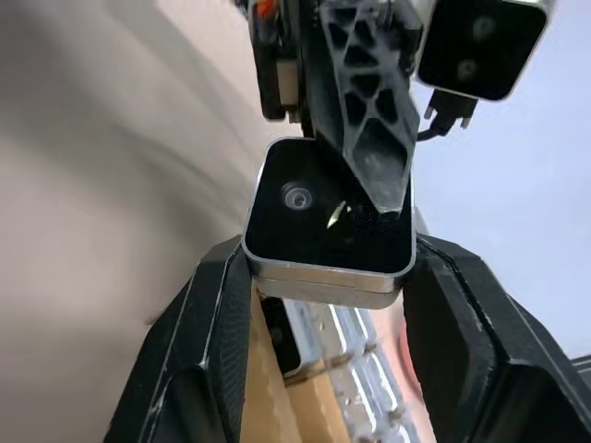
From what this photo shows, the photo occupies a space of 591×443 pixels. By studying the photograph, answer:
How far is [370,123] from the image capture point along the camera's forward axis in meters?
0.083

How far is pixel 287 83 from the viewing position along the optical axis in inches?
3.93

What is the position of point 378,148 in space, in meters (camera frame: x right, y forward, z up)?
(0.020, 0.083, 0.016)

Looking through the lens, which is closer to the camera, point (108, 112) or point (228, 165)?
point (108, 112)

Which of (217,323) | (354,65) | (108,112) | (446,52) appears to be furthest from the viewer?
(108,112)

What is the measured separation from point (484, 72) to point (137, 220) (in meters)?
0.176

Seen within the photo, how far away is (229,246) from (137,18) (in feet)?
0.900

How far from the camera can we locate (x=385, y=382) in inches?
9.34

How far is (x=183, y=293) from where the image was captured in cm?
7.2

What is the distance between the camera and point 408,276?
0.278 feet

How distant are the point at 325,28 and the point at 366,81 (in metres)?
0.016

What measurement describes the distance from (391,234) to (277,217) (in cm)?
2.9

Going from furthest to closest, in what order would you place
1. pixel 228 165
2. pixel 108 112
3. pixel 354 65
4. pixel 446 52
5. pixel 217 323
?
pixel 228 165
pixel 108 112
pixel 446 52
pixel 354 65
pixel 217 323

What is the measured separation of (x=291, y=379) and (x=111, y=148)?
0.153 meters

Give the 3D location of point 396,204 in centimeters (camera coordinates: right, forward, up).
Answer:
(2.4, 8.2, 0.4)

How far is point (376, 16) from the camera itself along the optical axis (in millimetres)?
87

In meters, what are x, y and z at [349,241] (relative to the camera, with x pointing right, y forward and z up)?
(0.014, 0.089, -0.005)

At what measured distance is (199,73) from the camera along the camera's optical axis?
0.330 meters

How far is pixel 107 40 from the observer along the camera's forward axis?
0.241 meters

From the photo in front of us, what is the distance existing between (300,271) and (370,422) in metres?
0.150

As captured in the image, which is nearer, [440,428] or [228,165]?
[440,428]

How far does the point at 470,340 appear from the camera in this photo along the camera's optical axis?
60mm

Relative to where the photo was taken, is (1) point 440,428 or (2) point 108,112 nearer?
(1) point 440,428
